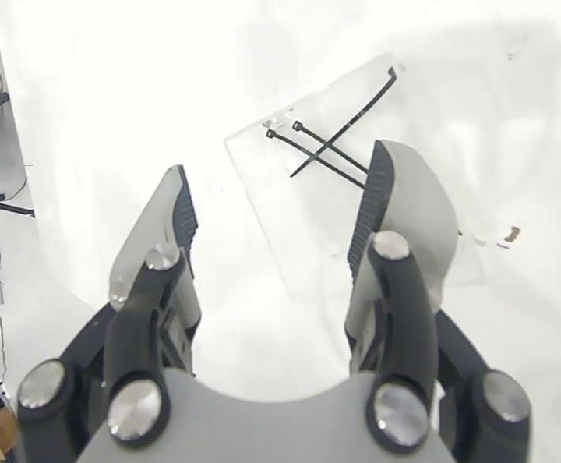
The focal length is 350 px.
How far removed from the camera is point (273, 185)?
21.4 centimetres

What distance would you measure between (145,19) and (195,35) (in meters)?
0.05

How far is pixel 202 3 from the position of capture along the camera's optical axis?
7.37 inches

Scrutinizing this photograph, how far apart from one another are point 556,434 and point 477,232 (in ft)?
0.33

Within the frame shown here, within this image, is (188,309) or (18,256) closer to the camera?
(188,309)

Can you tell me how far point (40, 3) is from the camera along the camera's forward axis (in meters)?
0.27

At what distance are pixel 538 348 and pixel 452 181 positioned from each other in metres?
0.08

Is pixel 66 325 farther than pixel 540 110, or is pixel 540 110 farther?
pixel 66 325

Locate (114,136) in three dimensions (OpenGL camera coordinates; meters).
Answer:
(-0.143, 0.083, -0.283)

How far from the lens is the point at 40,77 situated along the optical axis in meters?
0.31

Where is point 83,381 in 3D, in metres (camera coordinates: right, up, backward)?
(-0.041, -0.030, -0.078)

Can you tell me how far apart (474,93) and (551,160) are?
39 millimetres

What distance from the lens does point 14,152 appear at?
6.386 ft

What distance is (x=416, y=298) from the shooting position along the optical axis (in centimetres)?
7.8

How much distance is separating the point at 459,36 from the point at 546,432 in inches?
7.33

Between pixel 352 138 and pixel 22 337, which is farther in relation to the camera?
pixel 22 337

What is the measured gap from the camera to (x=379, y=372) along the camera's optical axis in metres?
0.07

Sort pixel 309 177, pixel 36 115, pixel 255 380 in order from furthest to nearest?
pixel 36 115 → pixel 255 380 → pixel 309 177

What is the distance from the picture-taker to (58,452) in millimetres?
68

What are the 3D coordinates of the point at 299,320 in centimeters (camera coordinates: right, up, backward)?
(1.2, -5.5, -24.7)

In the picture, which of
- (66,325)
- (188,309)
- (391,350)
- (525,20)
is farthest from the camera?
(66,325)

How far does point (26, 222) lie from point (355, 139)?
2621 mm

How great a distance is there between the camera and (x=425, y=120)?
0.15 meters
